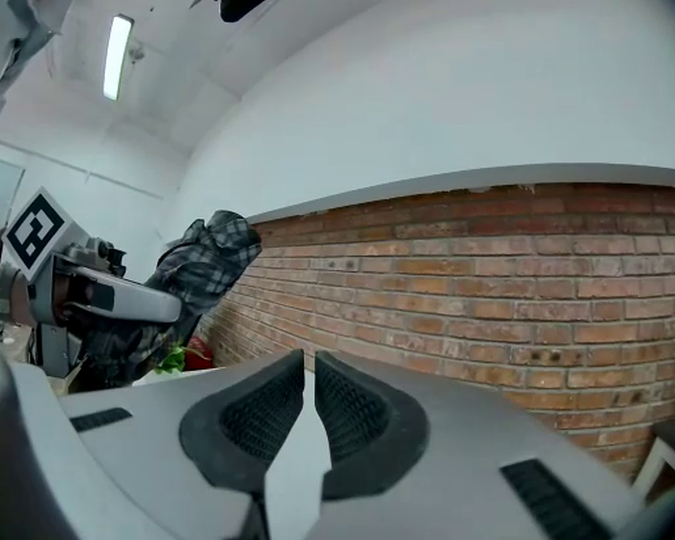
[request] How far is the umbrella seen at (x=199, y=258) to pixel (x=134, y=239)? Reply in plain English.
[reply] Roughly 3559 mm in a straight line.
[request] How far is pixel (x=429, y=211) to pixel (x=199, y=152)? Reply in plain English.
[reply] Roughly 3278 mm in a straight line.
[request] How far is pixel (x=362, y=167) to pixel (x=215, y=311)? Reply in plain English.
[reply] Roughly 1490 mm in a straight line.
